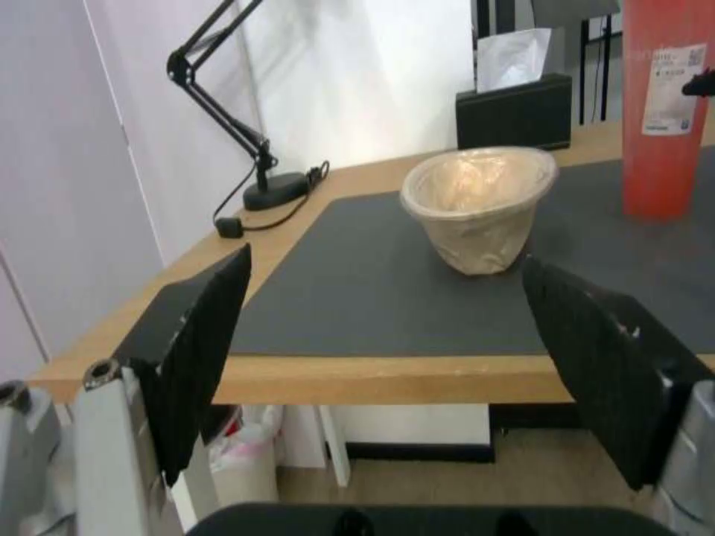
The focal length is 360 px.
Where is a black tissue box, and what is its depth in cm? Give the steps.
Position in the image: (527, 114)
Endpoints: (456, 111), (570, 111)
Size in pixels = 570 − 456 = 114 px
Actual size ≈ 19.7 cm
Depth = focal length × actual size ÷ size in pixels = 360 × 19.7 ÷ 114 = 62.2 cm
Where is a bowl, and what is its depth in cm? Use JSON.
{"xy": [485, 224], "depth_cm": 29.9}
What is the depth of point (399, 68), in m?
0.825
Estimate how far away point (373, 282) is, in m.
0.405
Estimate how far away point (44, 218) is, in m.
0.775
